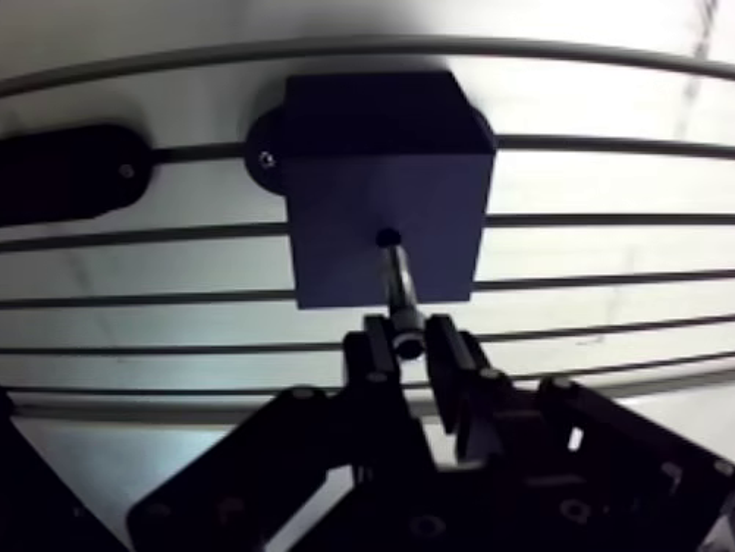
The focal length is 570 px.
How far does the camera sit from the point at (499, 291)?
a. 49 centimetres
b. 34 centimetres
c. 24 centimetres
b
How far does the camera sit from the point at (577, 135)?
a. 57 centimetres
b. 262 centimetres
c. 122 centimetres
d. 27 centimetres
d
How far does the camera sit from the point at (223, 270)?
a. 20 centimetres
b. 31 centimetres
b
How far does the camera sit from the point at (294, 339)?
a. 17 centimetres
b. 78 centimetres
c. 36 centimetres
c
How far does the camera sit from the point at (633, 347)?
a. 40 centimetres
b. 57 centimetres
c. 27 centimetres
a
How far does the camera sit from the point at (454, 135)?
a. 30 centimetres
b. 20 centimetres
b
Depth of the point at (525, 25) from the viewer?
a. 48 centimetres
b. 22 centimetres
b
